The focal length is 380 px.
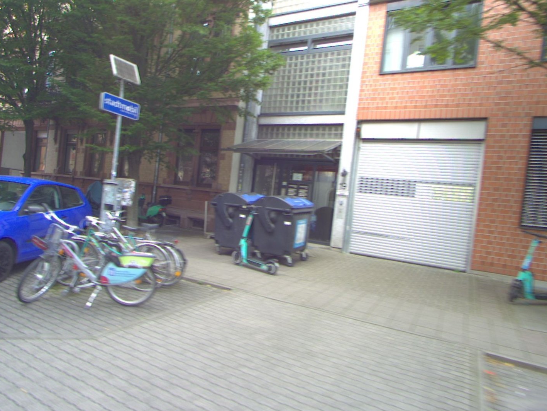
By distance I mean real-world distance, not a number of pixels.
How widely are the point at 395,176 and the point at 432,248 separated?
211cm

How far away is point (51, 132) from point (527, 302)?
19293mm

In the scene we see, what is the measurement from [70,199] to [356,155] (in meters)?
7.78

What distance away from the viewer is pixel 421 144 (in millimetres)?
10800

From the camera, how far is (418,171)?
10784mm

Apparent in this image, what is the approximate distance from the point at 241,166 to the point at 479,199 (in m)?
6.92

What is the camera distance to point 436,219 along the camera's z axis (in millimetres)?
10524

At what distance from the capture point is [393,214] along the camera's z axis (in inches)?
433

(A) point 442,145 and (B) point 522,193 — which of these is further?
(A) point 442,145

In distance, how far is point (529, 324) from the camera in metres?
5.86

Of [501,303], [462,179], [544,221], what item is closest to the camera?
[501,303]

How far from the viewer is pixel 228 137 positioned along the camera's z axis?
43.6ft

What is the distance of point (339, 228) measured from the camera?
37.5 feet

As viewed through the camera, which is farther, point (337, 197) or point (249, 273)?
point (337, 197)

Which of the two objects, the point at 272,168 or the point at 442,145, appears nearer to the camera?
the point at 442,145

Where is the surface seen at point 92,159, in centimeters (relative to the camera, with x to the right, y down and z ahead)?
(-820, -202, 1663)

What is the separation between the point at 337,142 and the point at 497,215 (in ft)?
14.6

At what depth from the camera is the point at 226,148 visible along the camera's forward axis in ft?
43.7

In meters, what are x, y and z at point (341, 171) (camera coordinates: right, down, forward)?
(1.96, -0.96, 11.48)

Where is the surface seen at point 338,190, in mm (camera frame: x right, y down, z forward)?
(1893, -424, 11503)

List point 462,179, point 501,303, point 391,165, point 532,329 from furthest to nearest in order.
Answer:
point 391,165, point 462,179, point 501,303, point 532,329

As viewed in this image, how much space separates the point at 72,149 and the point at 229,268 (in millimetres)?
14179

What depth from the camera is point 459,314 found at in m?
6.04
